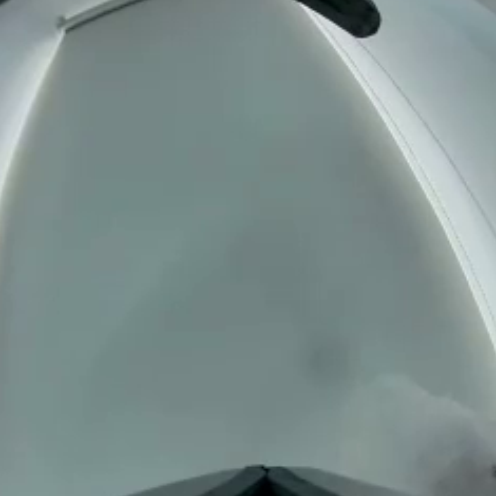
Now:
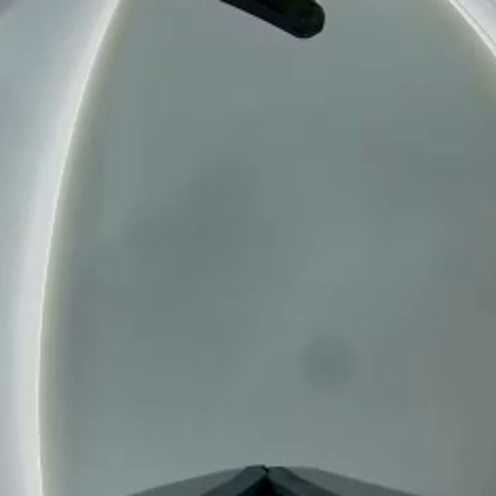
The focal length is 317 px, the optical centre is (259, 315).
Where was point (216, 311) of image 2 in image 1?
[112, 462]
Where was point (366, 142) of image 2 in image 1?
[248, 282]
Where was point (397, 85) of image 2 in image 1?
[287, 206]
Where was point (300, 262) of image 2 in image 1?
[182, 419]
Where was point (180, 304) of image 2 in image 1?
[82, 453]
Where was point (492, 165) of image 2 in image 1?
[379, 297]
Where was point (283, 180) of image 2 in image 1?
[167, 329]
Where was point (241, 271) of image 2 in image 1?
[131, 425]
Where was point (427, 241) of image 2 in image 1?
[301, 394]
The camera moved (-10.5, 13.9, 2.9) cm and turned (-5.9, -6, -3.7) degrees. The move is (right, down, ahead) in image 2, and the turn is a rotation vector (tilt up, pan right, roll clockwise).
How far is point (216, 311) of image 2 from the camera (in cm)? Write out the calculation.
Match in image 1: (112, 462)
Lens distortion: too large to triangulate
Estimated depth ≈ 35.8 cm
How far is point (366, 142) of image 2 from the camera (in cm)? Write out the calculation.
Match in image 1: (248, 282)
Lens distortion: too large to triangulate
Estimated depth ≈ 36.6 cm
